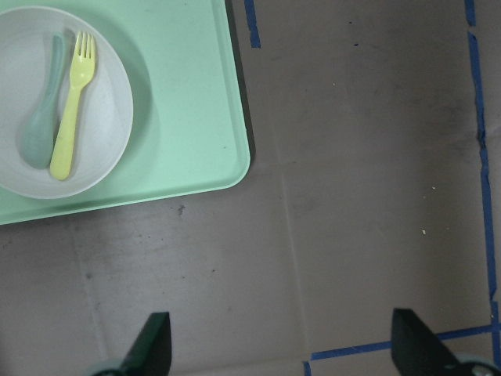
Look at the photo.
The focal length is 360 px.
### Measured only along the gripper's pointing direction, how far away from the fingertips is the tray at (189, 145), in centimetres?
26.4 cm.

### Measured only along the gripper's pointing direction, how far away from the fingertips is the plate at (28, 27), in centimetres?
25.0 cm.

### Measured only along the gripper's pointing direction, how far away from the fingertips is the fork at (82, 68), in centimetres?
25.3 cm.

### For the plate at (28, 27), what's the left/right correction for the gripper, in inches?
9.9 in to the left.

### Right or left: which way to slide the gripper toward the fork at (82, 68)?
Left.

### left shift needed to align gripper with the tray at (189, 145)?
Yep.

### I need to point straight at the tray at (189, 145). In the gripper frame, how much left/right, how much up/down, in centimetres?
8.4 cm to the left, then 7.8 cm up.

